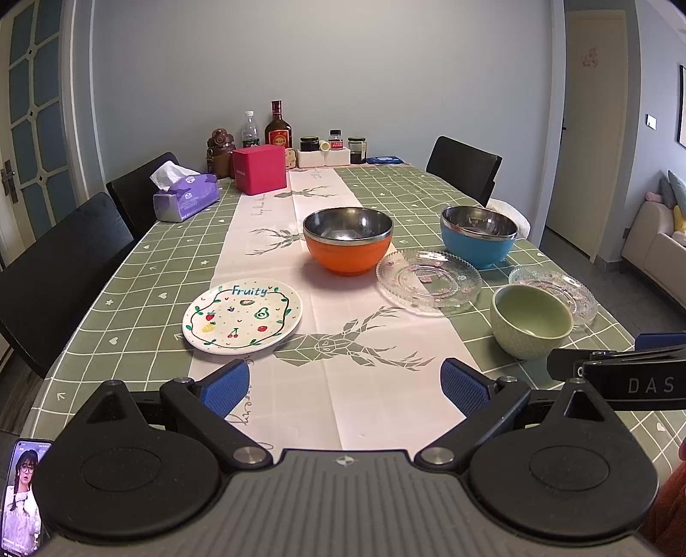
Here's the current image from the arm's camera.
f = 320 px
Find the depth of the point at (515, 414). 0.077 m
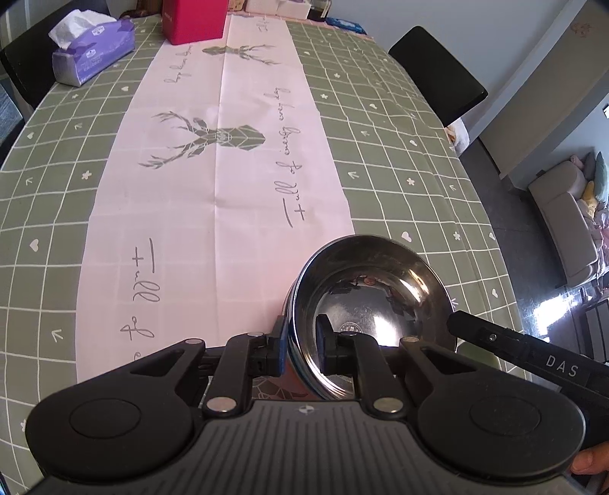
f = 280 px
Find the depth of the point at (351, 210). 0.333 m
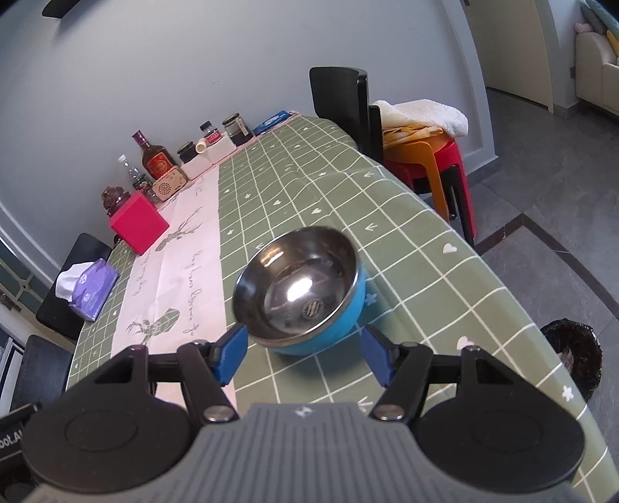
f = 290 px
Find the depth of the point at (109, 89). 0.683 m
